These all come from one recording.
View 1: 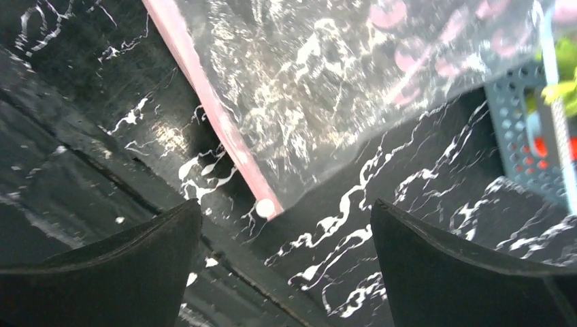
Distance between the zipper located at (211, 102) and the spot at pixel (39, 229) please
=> 19.4 cm
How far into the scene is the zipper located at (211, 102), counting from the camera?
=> 22.3 cm
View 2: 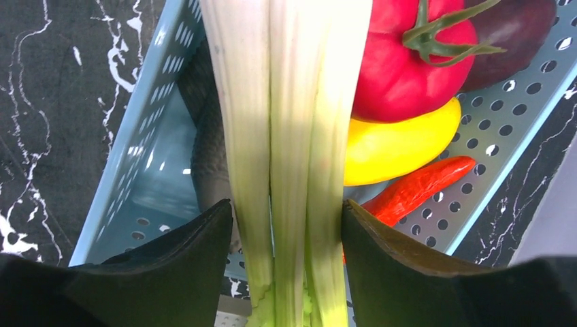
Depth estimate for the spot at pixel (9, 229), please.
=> 19.8 cm
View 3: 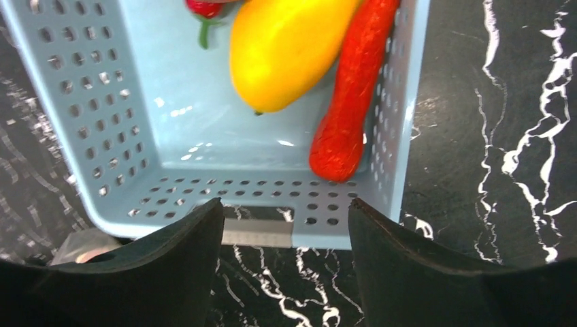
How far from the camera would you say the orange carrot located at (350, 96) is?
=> 18.1 cm
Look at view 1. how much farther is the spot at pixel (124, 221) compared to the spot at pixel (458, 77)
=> 4.8 cm
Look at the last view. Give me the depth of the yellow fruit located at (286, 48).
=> 16.8 cm
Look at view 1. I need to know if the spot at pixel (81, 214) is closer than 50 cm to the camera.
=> yep
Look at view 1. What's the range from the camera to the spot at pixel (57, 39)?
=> 22.8 cm
